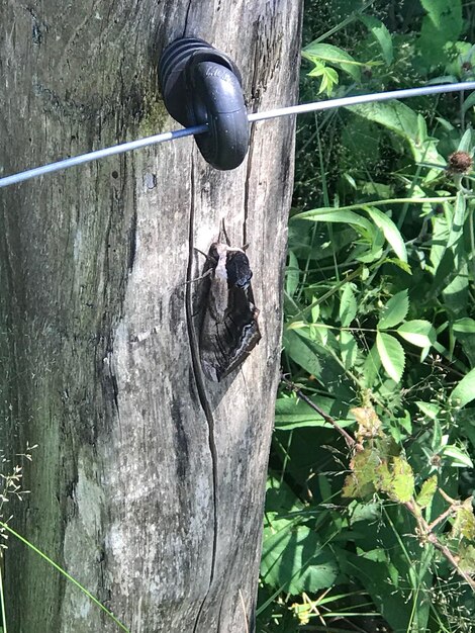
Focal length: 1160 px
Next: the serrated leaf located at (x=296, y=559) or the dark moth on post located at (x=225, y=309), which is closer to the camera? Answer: dark moth on post
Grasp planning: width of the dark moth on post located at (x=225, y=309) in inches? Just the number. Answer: 0.9
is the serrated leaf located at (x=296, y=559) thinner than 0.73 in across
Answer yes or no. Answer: no
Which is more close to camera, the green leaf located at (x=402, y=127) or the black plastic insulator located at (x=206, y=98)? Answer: black plastic insulator
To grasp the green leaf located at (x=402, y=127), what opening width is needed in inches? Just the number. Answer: 0.6
